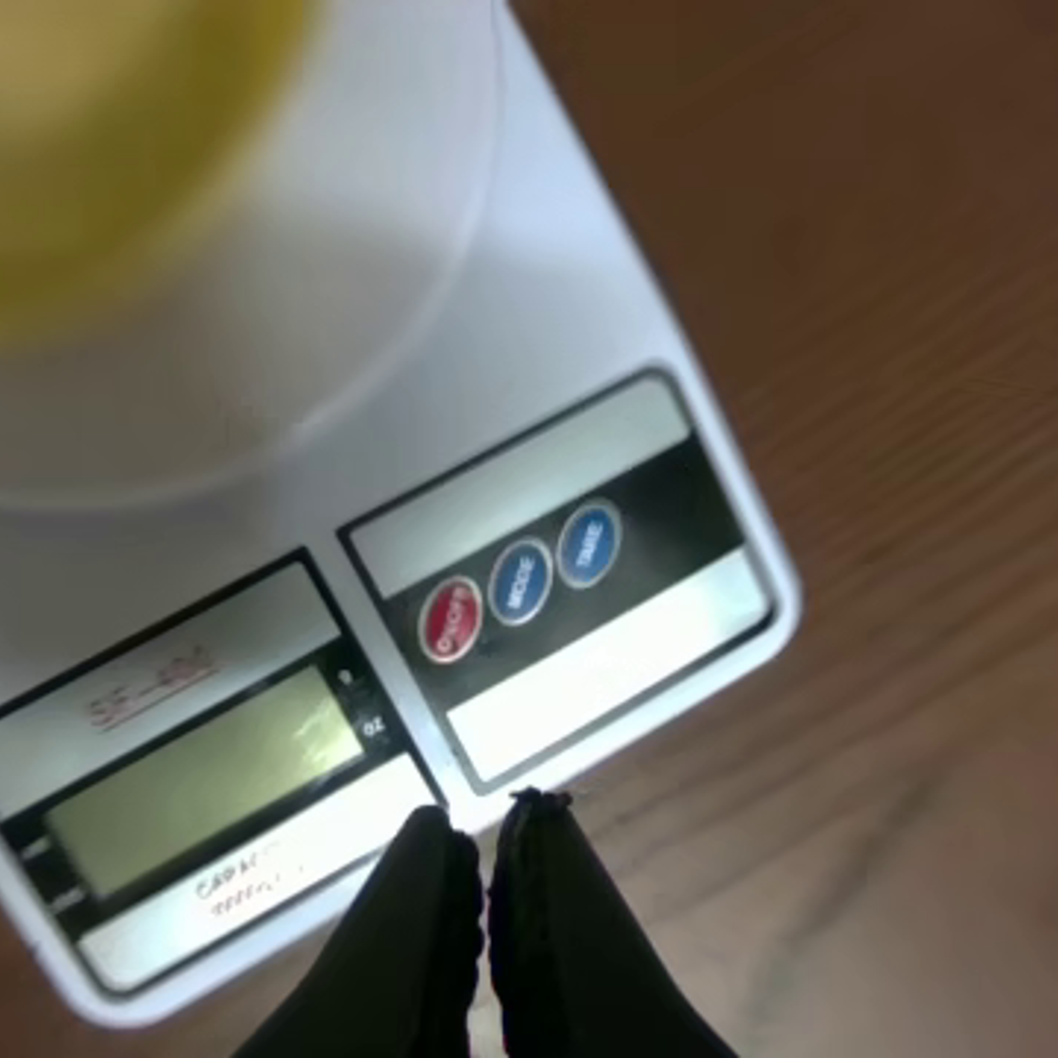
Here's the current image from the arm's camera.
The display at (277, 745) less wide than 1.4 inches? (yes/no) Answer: yes
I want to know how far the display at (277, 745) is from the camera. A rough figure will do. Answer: 7 inches
